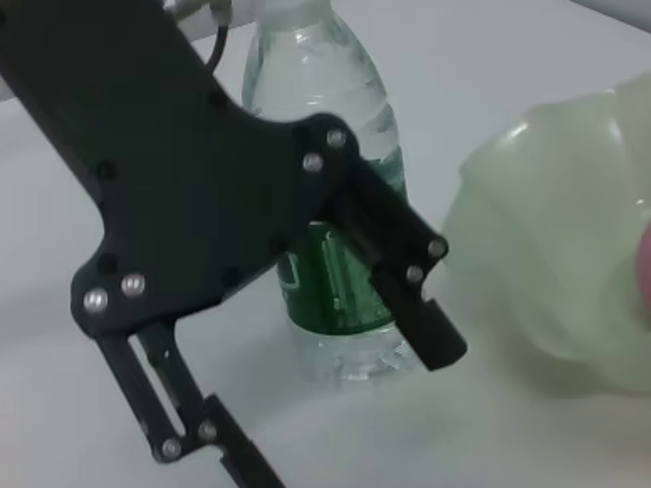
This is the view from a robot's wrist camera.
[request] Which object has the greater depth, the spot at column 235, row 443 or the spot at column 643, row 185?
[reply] the spot at column 643, row 185
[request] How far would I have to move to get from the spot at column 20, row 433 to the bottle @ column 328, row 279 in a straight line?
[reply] 15.7 cm
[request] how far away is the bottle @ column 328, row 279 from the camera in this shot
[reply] 39.2 cm
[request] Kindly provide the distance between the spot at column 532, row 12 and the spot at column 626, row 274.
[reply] 34.8 cm
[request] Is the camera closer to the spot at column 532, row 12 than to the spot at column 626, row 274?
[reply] no
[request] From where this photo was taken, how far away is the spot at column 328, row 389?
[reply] 42.5 cm
